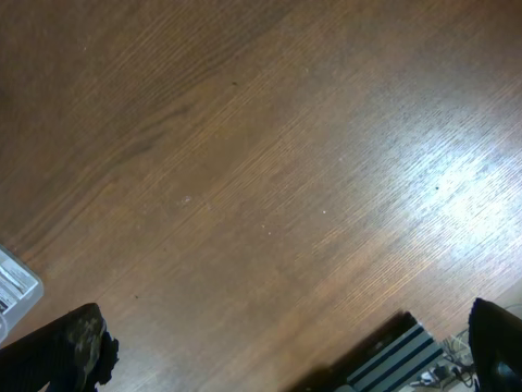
Am I supposed to move up or down in my camera frame to point at the ribbed black strip located at 411,337? Answer: Down, in the camera frame.
After a 51 cm push forward along its pointing axis, is the end effector still shy of the ribbed black strip located at 411,337? (yes/no) Answer: no
Does the end effector need a leftward or rightward shift to align with the ribbed black strip located at 411,337? Answer: That's right.
